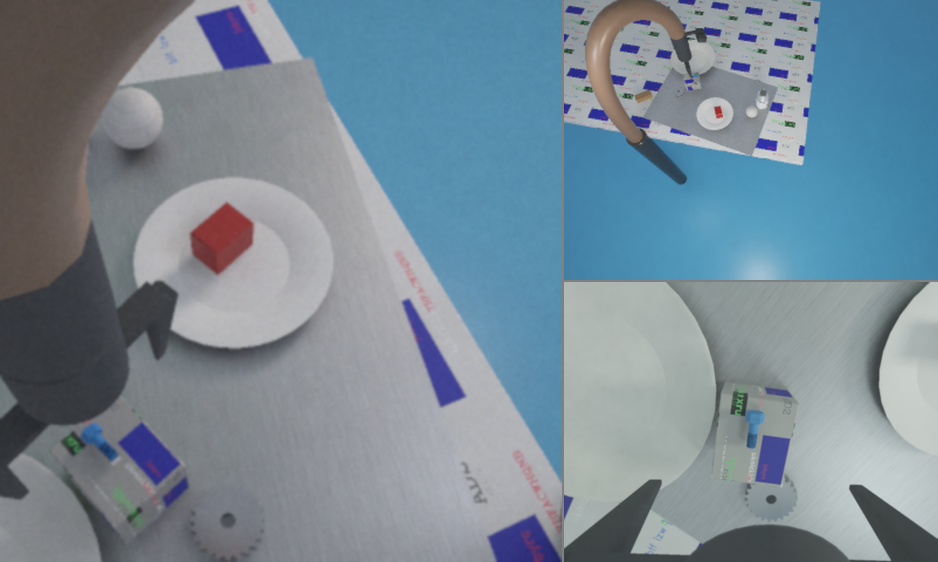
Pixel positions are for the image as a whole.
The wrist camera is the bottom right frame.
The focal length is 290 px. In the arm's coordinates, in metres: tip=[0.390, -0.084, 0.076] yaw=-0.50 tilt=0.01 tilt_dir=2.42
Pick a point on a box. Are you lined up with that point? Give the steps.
Box: pixel (769, 438)
Going straight down, the gripper lands at: (752, 444)
Offset right in the picture ≈ 0.014 m
Offset up in the picture ≈ 0.002 m
Picture right, in the arm's axes = (cos(yaw), sin(yaw)) = (cos(-0.50), sin(-0.50)) = (0.878, -0.479)
Picture up, in the arm's axes = (-sin(yaw), cos(yaw)) = (0.479, 0.878)
Move = offset right · picture right + offset up · picture up = 0.014 · (0.878, -0.479) + 0.002 · (0.479, 0.878) = (0.013, -0.005) m
Goal = tip + move = (0.390, -0.084) + (0.013, -0.005) = (0.403, -0.089) m
Length of the move = √(0.013² + (-0.005)²) = 0.014 m
Lined up (within 0.02 m)? 0.014 < 0.02, so yes
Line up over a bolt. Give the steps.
Bolt: pixel (753, 426)
Going straight down, the gripper lands at: (752, 444)
Offset right in the picture ≈ 0.001 m
Offset up in the picture ≈ 0.014 m
Picture right, in the arm's axes = (cos(yaw), sin(yaw)) = (cos(-0.50), sin(-0.50)) = (0.878, -0.479)
Picture up, in the arm's axes = (-sin(yaw), cos(yaw)) = (0.479, 0.878)
Move = offset right · picture right + offset up · picture up = 0.001 · (0.878, -0.479) + 0.014 · (0.479, 0.878) = (0.008, 0.012) m
Goal = tip + move = (0.390, -0.084) + (0.008, 0.012) = (0.398, -0.072) m
Length of the move = √(0.008² + 0.012²) = 0.014 m
Lined up before the move (within 0.02 m)? 0.014 < 0.02, so yes
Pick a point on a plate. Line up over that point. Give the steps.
Plate: pixel (616, 387)
Going straight down, the gripper lands at: (752, 444)
Offset right in the picture ≈ -0.130 m
Offset up in the picture ≈ 0.029 m
Picture right, in the arm's axes = (cos(yaw), sin(yaw)) = (cos(-0.50), sin(-0.50)) = (0.878, -0.479)
Picture up, in the arm's axes = (-sin(yaw), cos(yaw)) = (0.479, 0.878)
Move = offset right · picture right + offset up · picture up = -0.130 · (0.878, -0.479) + 0.029 · (0.479, 0.878) = (-0.100, 0.088) m
Goal = tip + move = (0.390, -0.084) + (-0.100, 0.088) = (0.290, 0.004) m
Length of the move = √((-0.100)² + 0.088²) = 0.133 m
Lined up before the move (within 0.02 m)? 0.133 ≥ 0.02, so no
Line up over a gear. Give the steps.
Gear: pixel (774, 504)
Going straight down, the gripper lands at: (752, 444)
Offset right in the picture ≈ 0.028 m
Offset up in the picture ≈ -0.089 m
Picture right, in the arm's axes = (cos(yaw), sin(yaw)) = (cos(-0.50), sin(-0.50)) = (0.878, -0.479)
Picture up, in the arm's axes = (-sin(yaw), cos(yaw)) = (0.479, 0.878)
Move = offset right · picture right + offset up · picture up = 0.028 · (0.878, -0.479) + (-0.089) · (0.479, 0.878) = (-0.018, -0.092) m
Goal = tip + move = (0.390, -0.084) + (-0.018, -0.092) = (0.372, -0.176) m
Length of the move = √((-0.018)² + (-0.092)²) = 0.094 m
Lined up before the move (within 0.02 m)? 0.094 ≥ 0.02, so no
